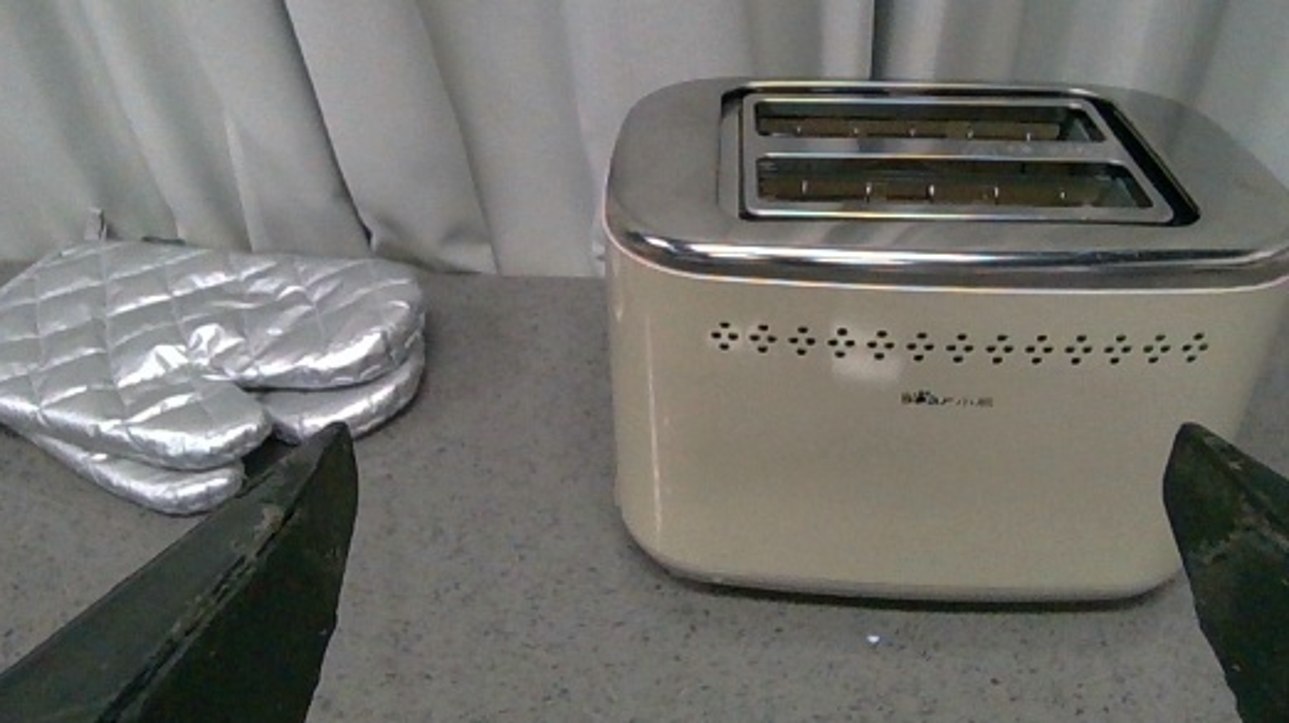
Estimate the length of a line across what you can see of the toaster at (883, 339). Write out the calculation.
Real span ≈ 22.7 cm
Edge pixels: (611, 335), (1268, 346)
Apparent span = √((1268 - 611)² + (346 - 335)²) = 657 px
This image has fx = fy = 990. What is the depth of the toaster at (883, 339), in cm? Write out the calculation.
Distance = focal length × real span / apparent span = 990 × 22.7 / 657 = 34.2 cm
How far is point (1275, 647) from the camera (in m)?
0.083
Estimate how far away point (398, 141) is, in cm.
57.9
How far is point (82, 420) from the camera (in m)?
0.466
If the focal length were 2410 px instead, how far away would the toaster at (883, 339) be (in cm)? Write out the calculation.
Distance = focal length × real span / apparent span = 2410 × 22.7 / 657 = 83.3 cm
